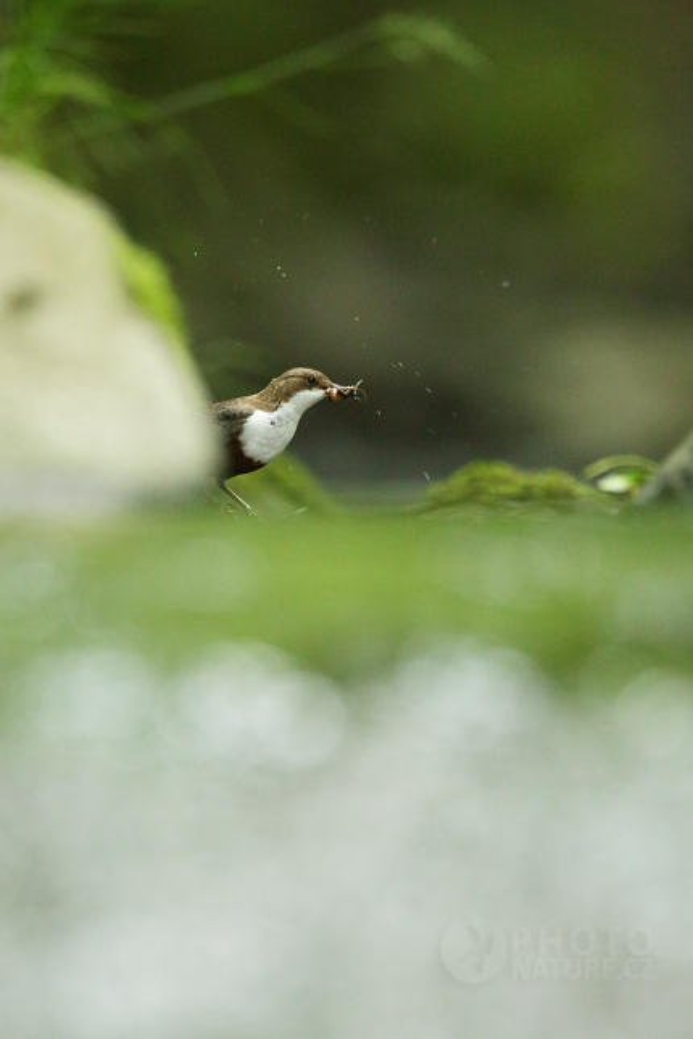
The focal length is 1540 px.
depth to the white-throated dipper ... 4.1 feet
